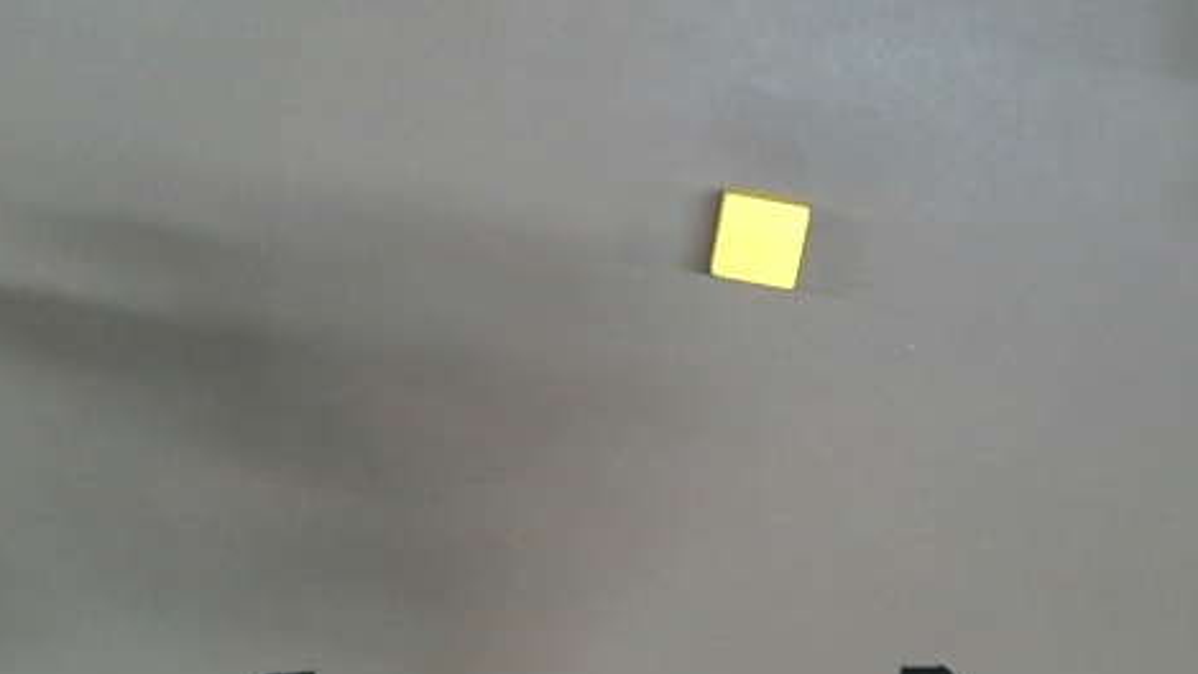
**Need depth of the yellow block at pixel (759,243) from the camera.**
0.575 metres, roughly.

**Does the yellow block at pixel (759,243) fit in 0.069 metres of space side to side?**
yes

